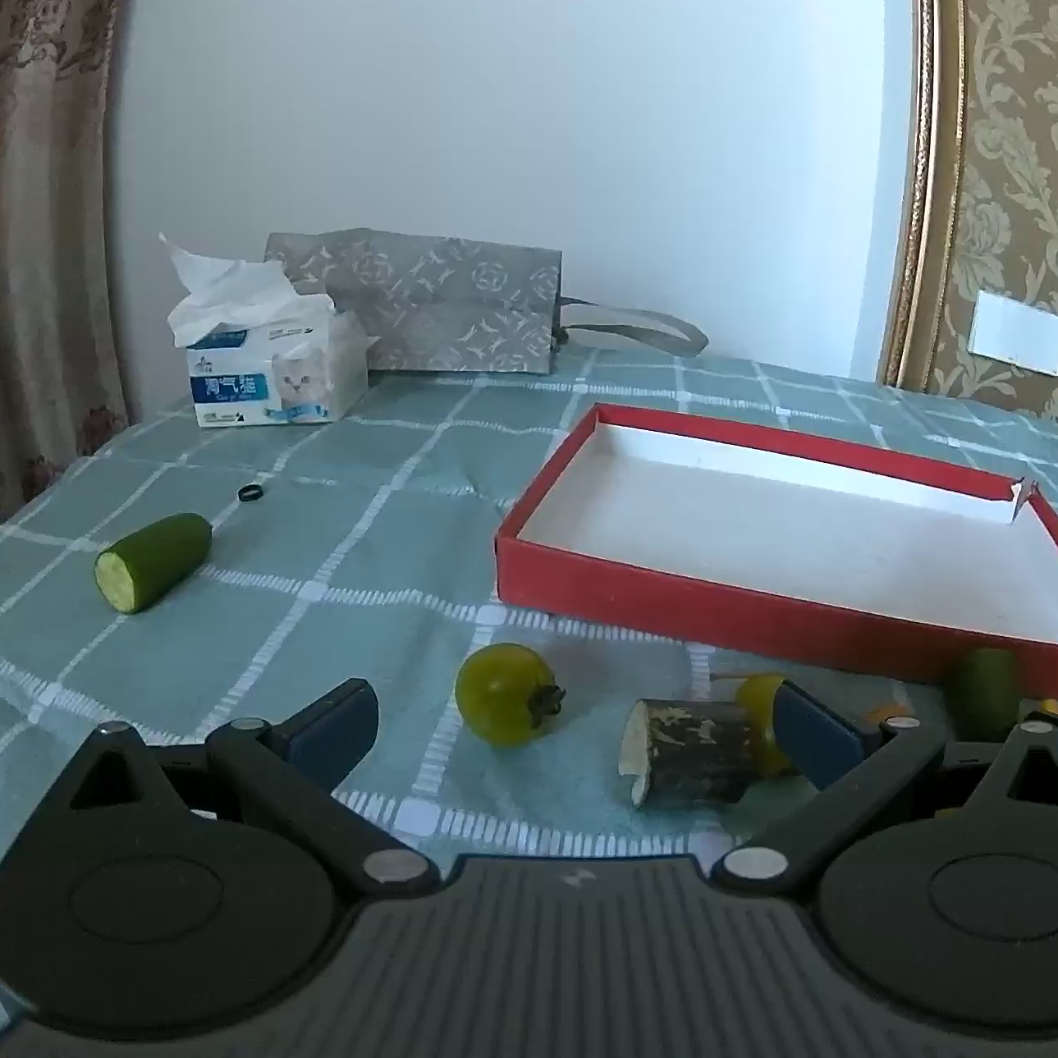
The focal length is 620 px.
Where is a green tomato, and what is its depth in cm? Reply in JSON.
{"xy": [507, 693], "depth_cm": 18.9}
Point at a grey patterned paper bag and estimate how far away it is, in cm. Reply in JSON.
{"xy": [443, 304], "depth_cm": 52.2}
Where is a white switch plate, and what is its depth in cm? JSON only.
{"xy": [1027, 337], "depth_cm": 65.6}
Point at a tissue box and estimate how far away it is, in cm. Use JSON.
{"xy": [297, 370], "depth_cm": 41.3}
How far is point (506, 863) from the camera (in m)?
0.06
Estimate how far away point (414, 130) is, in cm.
68.4
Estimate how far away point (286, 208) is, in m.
0.74
